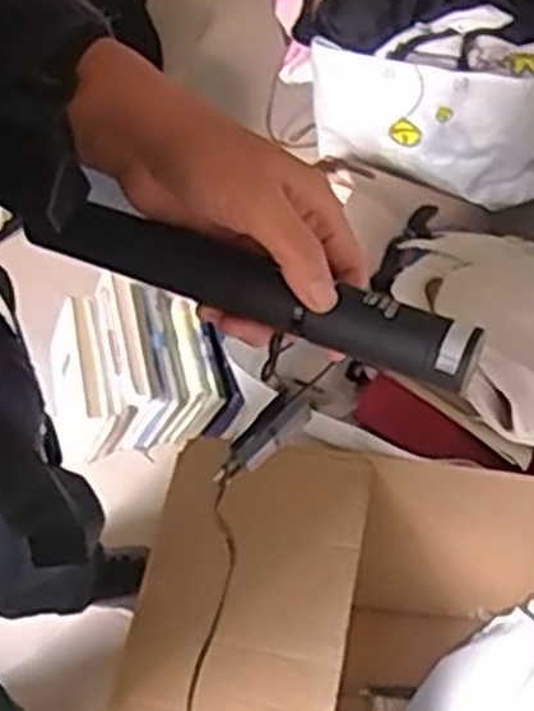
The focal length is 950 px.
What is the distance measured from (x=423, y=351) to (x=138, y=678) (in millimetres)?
762

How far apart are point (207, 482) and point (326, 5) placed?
0.817 metres

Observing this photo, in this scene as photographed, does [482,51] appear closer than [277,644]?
No

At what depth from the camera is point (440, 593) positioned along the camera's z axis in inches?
50.55

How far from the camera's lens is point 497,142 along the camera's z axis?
4.703ft

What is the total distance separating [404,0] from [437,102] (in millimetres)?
210

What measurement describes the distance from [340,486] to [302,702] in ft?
0.840

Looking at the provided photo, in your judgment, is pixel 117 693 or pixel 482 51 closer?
pixel 117 693

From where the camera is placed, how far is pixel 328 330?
1.362ft

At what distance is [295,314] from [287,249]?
0.128 feet

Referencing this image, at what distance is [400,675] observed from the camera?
1.272 m

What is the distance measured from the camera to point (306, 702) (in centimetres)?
106.8

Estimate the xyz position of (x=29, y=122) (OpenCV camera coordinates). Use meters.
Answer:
(-0.101, -0.099, 0.397)

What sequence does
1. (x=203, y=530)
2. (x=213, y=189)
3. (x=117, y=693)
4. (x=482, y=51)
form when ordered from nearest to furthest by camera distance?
(x=213, y=189), (x=117, y=693), (x=203, y=530), (x=482, y=51)

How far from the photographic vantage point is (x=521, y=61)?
140.2cm

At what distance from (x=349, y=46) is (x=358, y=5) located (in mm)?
89

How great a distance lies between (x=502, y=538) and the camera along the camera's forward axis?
121.2 centimetres

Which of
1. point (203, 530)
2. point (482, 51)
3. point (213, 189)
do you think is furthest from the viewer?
point (482, 51)

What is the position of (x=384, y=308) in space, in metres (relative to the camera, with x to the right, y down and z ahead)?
(0.050, -0.020, 0.409)

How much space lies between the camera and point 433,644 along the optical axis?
1280 millimetres

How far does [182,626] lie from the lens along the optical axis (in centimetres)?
107.2

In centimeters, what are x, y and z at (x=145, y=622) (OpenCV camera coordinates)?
(-14.2, 31.2, 110.2)
